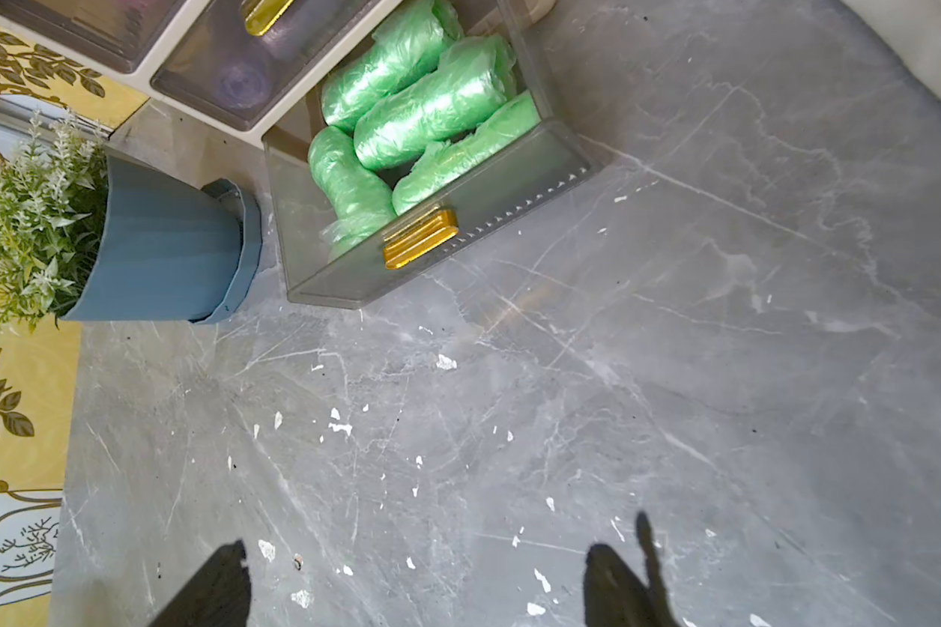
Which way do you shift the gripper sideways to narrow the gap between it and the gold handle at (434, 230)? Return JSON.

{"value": "right"}

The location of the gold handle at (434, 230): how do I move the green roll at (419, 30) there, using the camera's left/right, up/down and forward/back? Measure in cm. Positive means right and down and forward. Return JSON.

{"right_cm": 0.7, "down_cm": 11.4, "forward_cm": -3.3}

